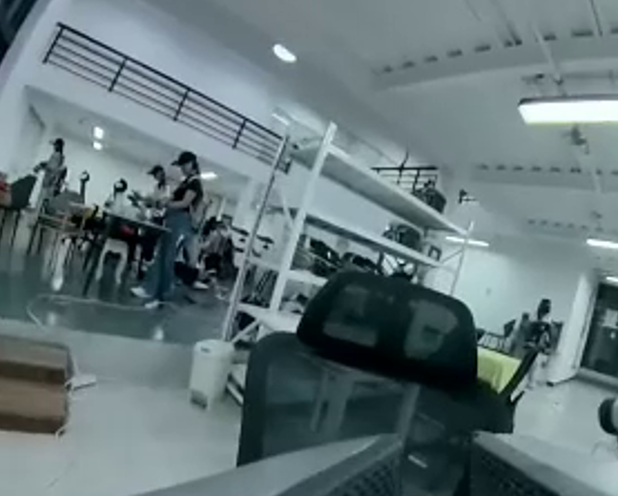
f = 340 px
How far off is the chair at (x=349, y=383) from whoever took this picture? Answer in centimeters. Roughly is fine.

63

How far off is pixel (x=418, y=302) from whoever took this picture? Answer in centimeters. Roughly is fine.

62

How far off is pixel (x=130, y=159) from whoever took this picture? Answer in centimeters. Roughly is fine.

763

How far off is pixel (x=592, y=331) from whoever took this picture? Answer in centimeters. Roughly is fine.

408

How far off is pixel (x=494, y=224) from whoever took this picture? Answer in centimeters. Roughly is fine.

446

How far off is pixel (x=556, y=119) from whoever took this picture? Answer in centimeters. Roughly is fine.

183

